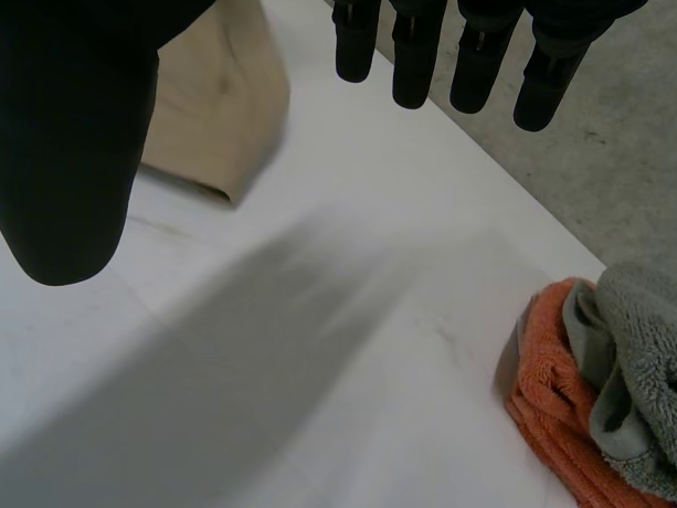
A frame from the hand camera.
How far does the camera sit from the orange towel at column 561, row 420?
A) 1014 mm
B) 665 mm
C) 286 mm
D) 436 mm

C

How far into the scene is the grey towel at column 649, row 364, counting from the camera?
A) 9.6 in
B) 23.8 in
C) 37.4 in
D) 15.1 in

A

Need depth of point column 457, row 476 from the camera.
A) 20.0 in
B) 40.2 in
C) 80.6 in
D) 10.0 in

D

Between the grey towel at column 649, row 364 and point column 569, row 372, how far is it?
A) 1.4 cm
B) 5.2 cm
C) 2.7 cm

B

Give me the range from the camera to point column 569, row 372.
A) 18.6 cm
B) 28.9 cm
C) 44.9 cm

B

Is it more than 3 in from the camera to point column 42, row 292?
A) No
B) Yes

B

